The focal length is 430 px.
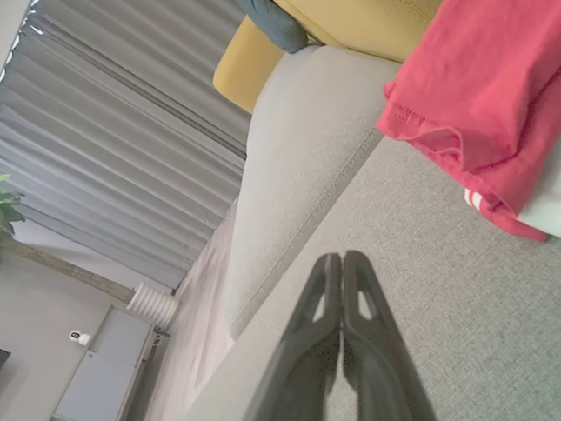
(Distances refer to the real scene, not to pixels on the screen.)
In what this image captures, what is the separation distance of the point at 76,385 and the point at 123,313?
735 millimetres

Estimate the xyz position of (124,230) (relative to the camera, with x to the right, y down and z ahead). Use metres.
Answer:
(-1.445, 0.198, 4.238)

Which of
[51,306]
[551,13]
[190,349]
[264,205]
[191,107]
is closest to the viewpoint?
[551,13]

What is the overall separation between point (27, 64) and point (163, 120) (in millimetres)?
1085

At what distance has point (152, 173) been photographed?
402.3cm

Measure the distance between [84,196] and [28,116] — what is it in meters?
0.769

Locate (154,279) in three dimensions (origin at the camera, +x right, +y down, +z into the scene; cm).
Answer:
(-124.0, 69.4, 443.1)

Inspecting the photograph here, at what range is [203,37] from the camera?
11.893 ft

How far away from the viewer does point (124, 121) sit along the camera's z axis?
3.839m

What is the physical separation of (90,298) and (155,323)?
60.7 cm

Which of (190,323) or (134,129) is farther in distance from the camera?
(134,129)

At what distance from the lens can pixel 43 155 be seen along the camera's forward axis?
3.953 meters

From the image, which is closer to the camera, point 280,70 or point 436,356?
point 436,356

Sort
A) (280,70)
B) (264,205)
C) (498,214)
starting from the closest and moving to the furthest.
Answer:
(498,214) < (264,205) < (280,70)

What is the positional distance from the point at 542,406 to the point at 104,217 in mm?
4385

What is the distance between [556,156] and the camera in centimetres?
16.2

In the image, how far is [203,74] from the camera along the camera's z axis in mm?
3729

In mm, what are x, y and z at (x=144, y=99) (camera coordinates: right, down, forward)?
(-1108, -914, 3766)

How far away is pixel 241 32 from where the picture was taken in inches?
109.48

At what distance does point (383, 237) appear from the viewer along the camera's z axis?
29.7 cm

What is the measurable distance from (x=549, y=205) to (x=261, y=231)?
2.068 ft

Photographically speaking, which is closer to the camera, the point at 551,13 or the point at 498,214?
the point at 551,13

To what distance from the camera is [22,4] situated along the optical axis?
3.460 meters
